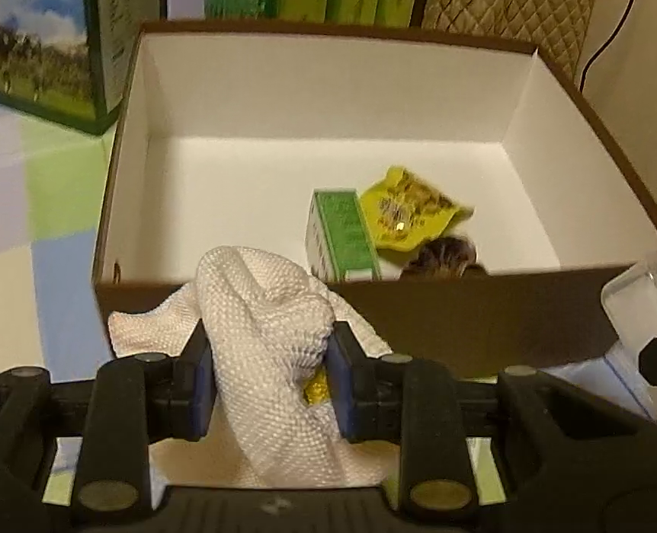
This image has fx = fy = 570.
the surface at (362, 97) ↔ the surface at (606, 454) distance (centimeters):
44.4
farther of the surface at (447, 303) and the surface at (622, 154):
surface at (622, 154)
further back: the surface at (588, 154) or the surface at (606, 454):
surface at (588, 154)
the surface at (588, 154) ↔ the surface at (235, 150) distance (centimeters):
29.6
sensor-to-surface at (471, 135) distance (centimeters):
53.1
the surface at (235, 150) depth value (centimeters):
48.3
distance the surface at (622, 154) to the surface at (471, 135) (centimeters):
18.4
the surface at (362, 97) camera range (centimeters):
47.8
